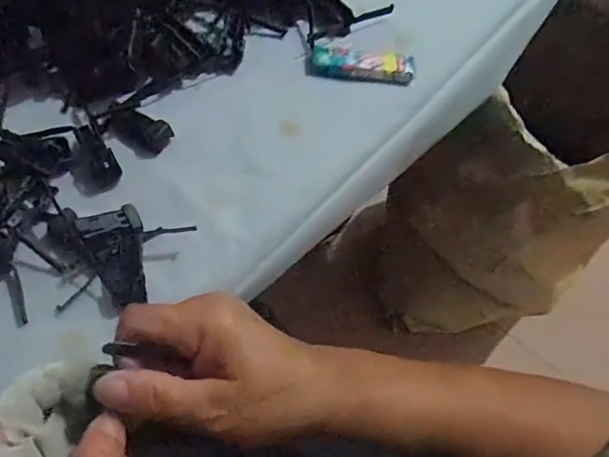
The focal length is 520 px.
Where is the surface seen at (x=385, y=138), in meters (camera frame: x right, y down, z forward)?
(0.058, -0.065, 0.421)

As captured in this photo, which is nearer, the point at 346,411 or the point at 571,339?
the point at 346,411

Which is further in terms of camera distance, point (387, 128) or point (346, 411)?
point (387, 128)

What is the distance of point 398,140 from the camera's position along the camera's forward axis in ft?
1.395

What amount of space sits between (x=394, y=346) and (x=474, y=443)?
30.35 inches

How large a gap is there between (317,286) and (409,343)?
213mm

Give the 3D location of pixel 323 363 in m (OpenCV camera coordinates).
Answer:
(0.008, 0.067, 0.251)

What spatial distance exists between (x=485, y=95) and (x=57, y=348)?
422mm

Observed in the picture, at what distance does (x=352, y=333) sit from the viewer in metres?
1.009

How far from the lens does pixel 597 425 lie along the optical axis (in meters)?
0.288

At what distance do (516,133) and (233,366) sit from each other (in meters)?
0.384

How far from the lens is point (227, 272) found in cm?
34.6

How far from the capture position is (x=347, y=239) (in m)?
0.981

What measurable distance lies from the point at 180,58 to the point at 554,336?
0.817 metres

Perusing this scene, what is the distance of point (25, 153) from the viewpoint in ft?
1.106

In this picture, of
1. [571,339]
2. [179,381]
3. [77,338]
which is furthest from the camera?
[571,339]

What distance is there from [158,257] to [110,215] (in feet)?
0.134

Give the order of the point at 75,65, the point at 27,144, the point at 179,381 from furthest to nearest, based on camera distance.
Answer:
the point at 75,65 → the point at 27,144 → the point at 179,381

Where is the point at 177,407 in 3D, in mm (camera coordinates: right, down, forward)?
(-57, 81, 218)

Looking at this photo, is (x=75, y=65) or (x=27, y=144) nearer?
(x=27, y=144)

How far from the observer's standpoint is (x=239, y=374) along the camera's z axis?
0.228m

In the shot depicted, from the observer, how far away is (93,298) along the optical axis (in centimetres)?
31.0

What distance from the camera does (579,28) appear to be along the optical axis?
0.750 m
